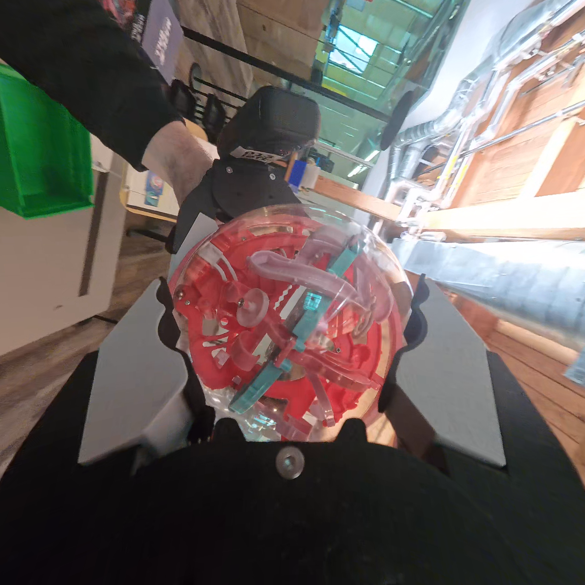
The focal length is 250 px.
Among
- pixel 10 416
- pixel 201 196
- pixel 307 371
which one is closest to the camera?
pixel 307 371

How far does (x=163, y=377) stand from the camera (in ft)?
0.231

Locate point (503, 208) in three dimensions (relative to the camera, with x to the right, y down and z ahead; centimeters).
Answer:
(164.0, -65.3, 190.8)

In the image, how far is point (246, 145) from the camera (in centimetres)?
17.6

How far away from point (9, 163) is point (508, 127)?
4353mm

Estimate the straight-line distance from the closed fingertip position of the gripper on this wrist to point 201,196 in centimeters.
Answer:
10.6

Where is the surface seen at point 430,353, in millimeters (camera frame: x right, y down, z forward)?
(44, 20, 79)

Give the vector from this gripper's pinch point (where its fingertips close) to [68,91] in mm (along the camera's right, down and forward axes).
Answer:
(-196, -160, 61)

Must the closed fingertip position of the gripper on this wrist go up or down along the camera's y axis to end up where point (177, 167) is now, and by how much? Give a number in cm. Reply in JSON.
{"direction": "up", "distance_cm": 10.5}

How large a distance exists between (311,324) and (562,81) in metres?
4.134

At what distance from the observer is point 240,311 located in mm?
140

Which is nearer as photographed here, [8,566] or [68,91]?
[8,566]

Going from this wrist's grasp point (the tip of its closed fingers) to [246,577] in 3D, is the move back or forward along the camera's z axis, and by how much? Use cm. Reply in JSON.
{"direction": "back", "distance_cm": 11.6}

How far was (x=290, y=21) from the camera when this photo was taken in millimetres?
2749

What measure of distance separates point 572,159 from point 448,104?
159.2 centimetres

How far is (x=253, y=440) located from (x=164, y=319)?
96 millimetres

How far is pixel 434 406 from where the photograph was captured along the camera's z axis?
0.064 meters

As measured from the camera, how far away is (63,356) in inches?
79.46

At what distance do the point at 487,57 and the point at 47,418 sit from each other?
4.267 m

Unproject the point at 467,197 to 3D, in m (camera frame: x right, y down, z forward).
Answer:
(2.244, -1.215, 3.152)

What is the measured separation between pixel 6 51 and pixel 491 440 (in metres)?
0.392

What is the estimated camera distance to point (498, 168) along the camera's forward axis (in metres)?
2.890

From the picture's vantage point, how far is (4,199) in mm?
568

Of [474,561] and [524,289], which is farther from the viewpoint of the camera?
[524,289]

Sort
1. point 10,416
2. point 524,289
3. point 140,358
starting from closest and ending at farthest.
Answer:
point 140,358 → point 524,289 → point 10,416

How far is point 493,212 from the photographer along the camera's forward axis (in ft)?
6.506

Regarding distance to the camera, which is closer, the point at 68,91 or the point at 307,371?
the point at 307,371
